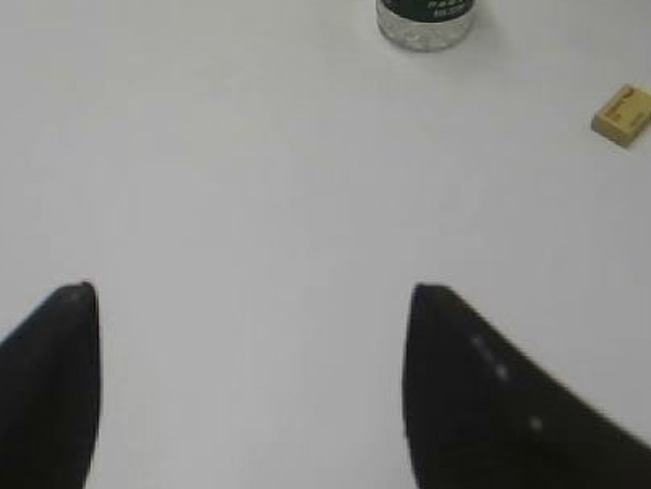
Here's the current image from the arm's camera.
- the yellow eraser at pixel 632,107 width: 2 centimeters
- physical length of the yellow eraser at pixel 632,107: 3 centimeters
